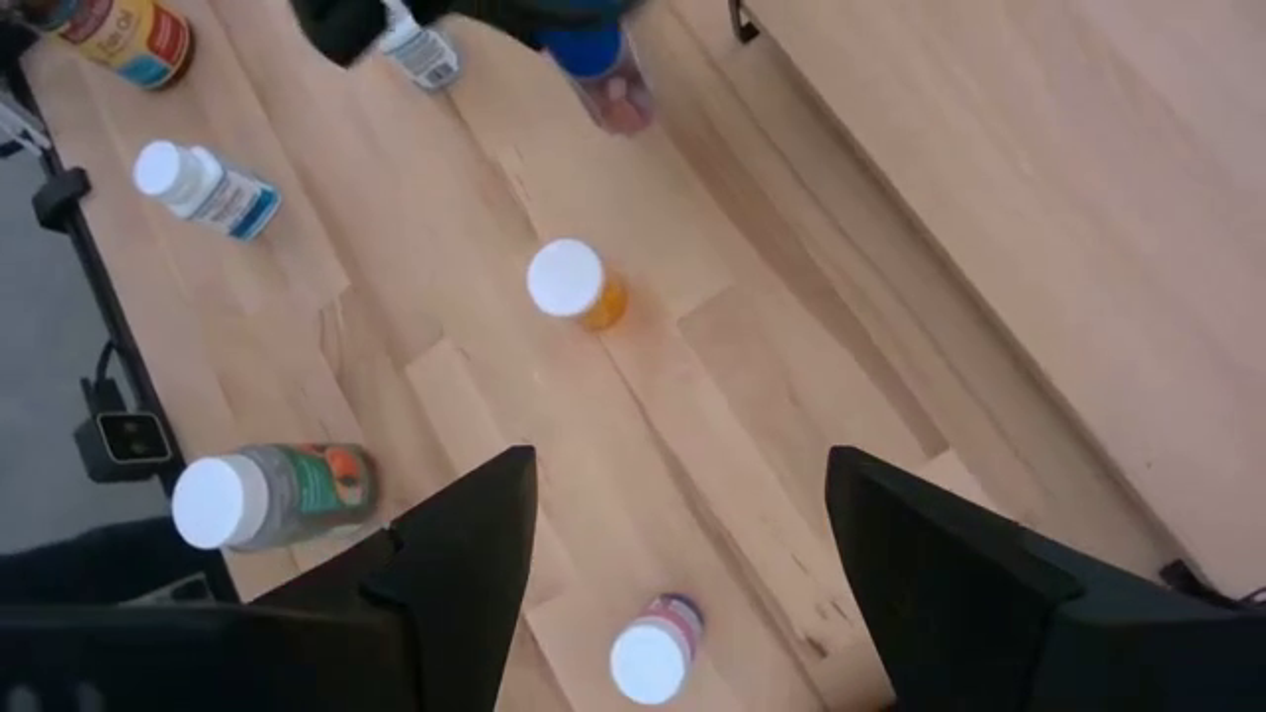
A cursor meant for the blue-capped bottle located at column 596, row 56 was placed on the white cap located at column 222, row 487 by mistake. Which direction, as seen in this photo, corrects it: right or left?
right
Which way, leftward or rightward in the camera's view, must the white cap located at column 222, row 487 be slid to knock into the blue-capped bottle located at column 596, row 56?
rightward
